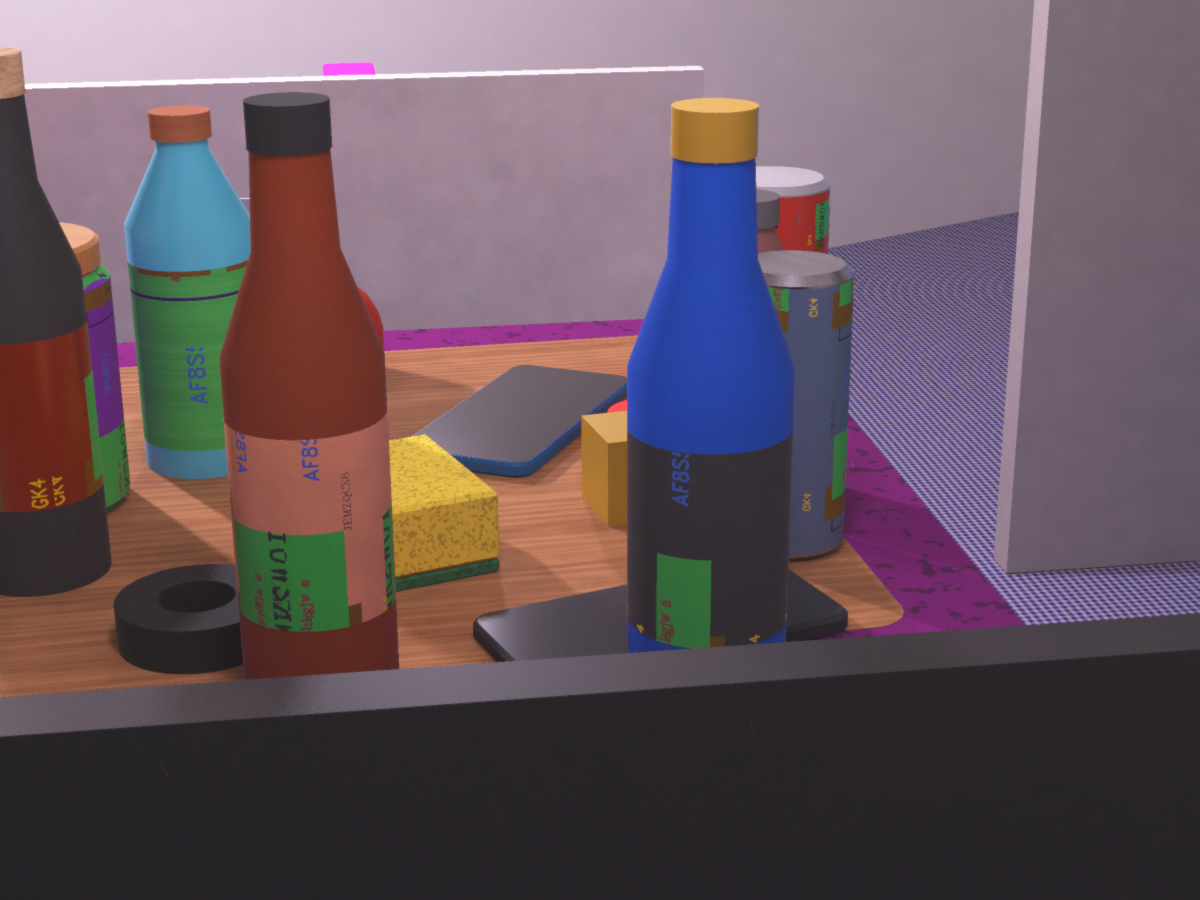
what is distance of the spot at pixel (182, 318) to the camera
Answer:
Approx. 36.3 inches.
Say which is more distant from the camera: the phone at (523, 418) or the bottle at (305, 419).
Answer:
The phone.
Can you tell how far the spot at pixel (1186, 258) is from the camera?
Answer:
Approx. 112.3 inches.
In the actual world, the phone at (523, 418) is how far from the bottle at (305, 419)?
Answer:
Approx. 14.0 inches.
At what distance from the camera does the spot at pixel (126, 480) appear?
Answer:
Approx. 36.1 inches.
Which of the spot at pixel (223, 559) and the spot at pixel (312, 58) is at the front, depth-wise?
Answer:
The spot at pixel (223, 559).
